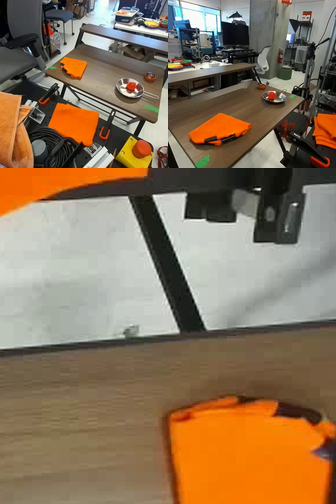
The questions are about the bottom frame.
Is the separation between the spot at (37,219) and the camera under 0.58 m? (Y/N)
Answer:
N
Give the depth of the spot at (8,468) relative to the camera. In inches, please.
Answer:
about 26.6 in
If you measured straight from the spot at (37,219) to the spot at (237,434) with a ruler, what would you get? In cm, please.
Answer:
about 71.1 cm
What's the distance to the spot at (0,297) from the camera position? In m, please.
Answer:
about 1.369 m
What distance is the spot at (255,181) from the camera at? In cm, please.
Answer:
about 60.4 cm
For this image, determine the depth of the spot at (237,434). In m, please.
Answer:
about 0.735 m
